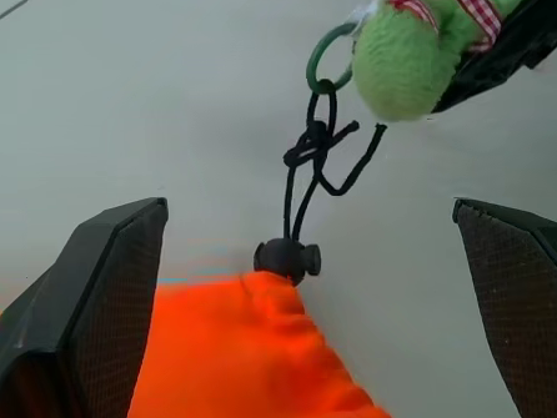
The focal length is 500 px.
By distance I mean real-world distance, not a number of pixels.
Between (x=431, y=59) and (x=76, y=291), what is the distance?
11.0cm

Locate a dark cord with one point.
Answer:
[316,160]

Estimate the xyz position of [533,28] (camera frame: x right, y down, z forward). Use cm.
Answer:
(8.4, -5.9, 16.0)

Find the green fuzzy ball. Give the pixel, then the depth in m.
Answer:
(417, 54), 0.133 m

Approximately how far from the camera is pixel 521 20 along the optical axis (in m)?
0.158

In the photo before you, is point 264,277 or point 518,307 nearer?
point 518,307

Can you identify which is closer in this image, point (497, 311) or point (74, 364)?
point (74, 364)

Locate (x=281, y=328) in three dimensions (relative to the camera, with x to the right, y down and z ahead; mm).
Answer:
(1, 32, 137)

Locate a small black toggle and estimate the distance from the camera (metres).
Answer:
[286,257], 0.157 metres

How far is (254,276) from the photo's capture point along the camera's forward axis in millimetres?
151

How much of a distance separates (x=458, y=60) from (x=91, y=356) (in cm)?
12.4

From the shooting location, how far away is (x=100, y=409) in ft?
0.217

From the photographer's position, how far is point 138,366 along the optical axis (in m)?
0.082

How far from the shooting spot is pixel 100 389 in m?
0.066

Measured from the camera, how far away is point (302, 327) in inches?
5.53

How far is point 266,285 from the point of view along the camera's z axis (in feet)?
0.484

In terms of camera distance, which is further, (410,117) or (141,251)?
(410,117)

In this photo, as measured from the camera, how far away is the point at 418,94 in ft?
0.448

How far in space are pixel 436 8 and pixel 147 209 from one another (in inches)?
3.78
